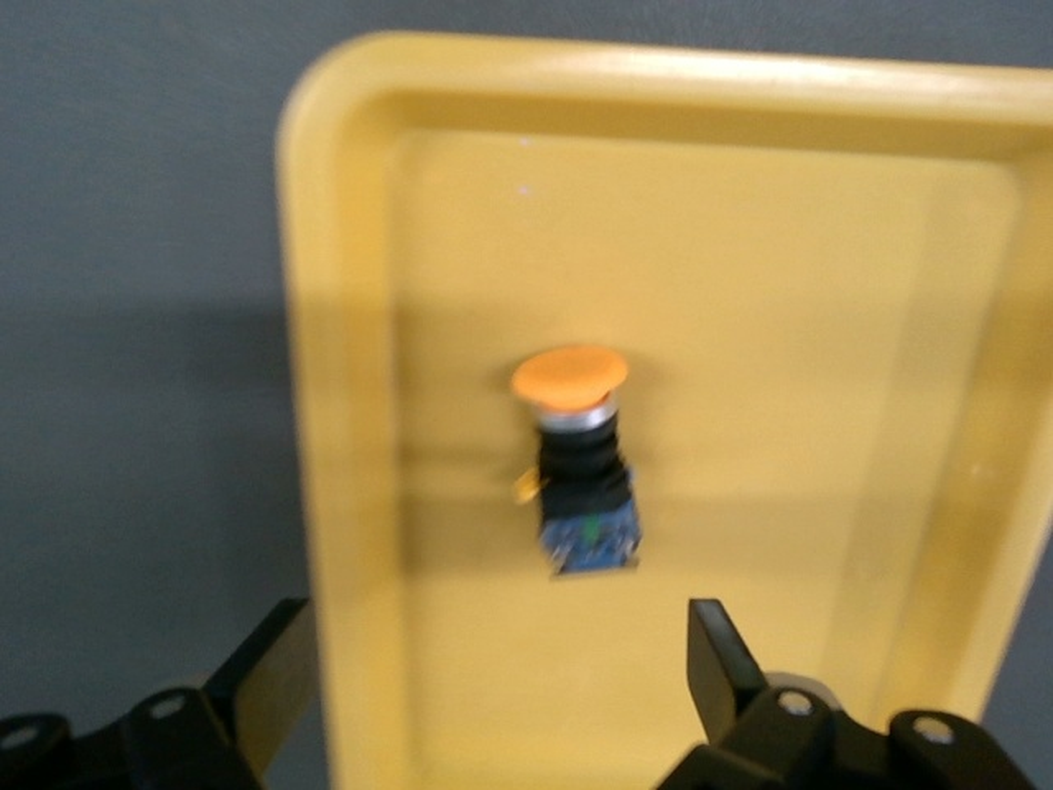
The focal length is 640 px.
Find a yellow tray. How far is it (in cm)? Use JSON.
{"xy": [807, 242], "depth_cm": 22.1}
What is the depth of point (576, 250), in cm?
22.2
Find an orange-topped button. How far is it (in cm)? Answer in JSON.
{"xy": [571, 377], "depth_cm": 21.0}
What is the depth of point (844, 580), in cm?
26.7
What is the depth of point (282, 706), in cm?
13.3
